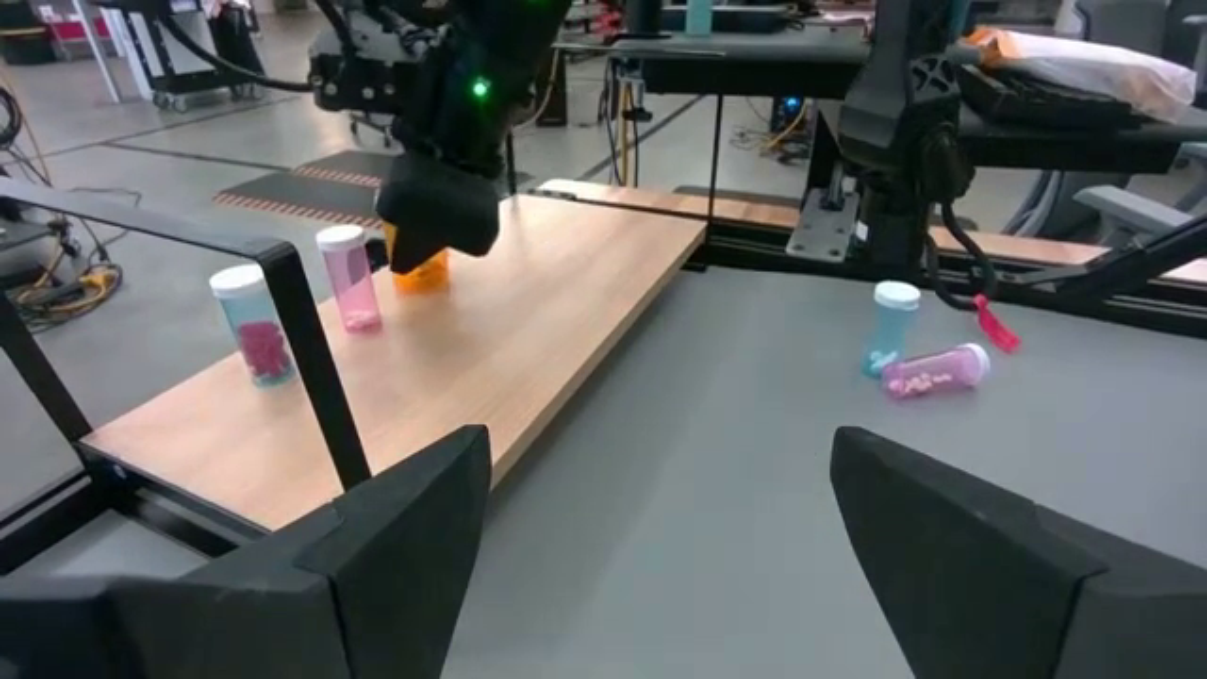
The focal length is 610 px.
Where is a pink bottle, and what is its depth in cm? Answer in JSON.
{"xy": [351, 278], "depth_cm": 36.2}
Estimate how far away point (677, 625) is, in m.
0.258
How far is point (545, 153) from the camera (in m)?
3.625
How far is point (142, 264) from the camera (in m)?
2.564
